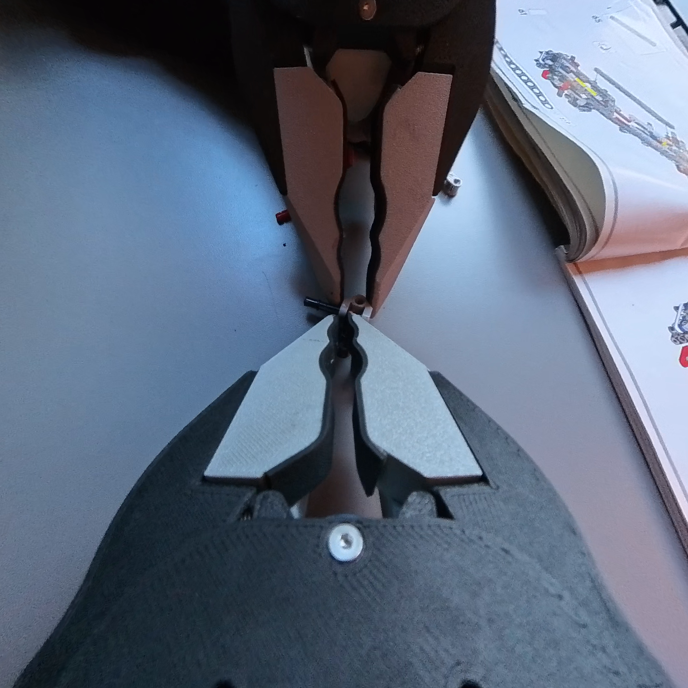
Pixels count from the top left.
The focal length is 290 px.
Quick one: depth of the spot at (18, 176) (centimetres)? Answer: 16.8 centimetres
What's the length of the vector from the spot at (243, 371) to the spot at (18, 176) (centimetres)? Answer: 17.7 centimetres
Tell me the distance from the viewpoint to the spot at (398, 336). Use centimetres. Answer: 16.3 centimetres
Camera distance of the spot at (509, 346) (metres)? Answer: 0.168 metres
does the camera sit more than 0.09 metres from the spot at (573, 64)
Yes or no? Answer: yes
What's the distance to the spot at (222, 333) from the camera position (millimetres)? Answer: 154 millimetres
